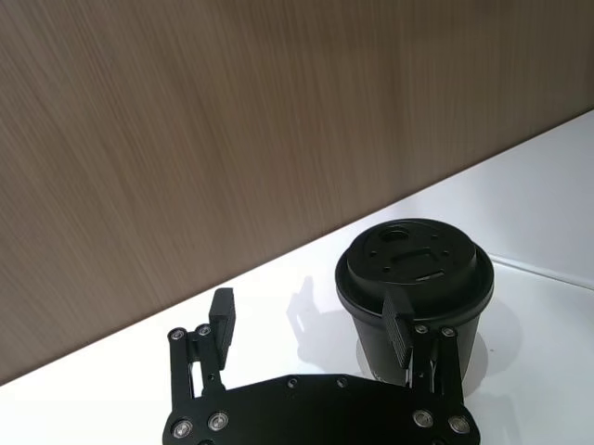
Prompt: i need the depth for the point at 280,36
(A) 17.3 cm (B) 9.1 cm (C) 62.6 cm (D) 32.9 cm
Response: (D)

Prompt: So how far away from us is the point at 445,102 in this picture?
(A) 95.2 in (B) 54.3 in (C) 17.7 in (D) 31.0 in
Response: (C)

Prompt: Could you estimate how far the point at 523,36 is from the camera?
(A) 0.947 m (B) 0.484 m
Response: (B)

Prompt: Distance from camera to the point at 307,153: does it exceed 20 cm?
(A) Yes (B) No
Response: (A)

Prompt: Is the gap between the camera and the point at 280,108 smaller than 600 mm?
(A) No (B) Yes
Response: (B)

